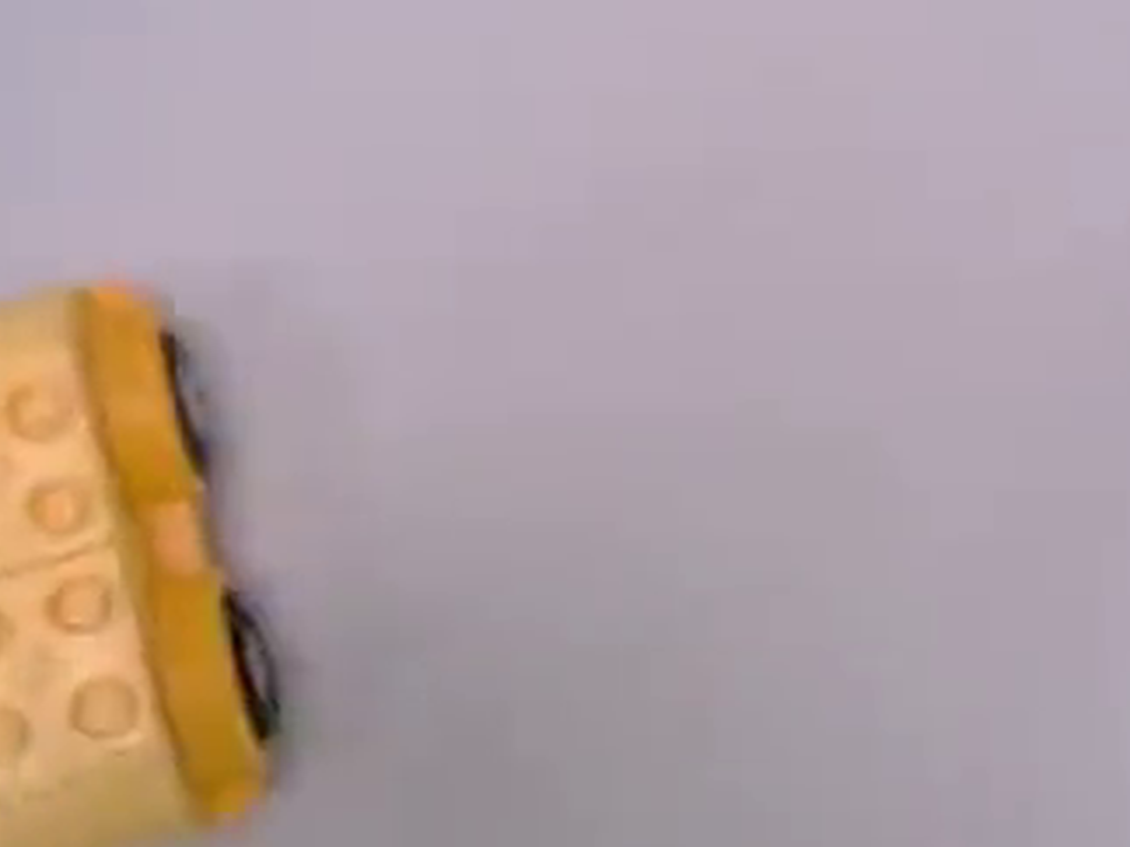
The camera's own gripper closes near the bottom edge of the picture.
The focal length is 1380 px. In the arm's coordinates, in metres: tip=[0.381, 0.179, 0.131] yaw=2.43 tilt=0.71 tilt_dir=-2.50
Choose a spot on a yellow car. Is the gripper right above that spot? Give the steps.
Yellow car: at (12, 446)
Going straight down, the gripper lands at: (478, 731)
Offset right in the picture ≈ -0.076 m
Offset up in the picture ≈ 0.045 m
Picture right, in the arm's axes = (cos(yaw), sin(yaw)) = (cos(2.43), sin(2.43)) = (-0.757, 0.653)
Picture up, in the arm's axes = (-sin(yaw), cos(yaw)) = (-0.653, -0.757)
Move = offset right × picture right + offset up × picture up = -0.076 × (-0.757, 0.653) + 0.045 × (-0.653, -0.757) = (0.028, -0.084) m
Goal = tip + move = (0.381, 0.179) + (0.028, -0.084) = (0.409, 0.095) m
Distance to move = √(0.028² + (-0.084)²) = 0.089 m
Lined up (within 0.02 m)? 0.089 ≥ 0.02, so no
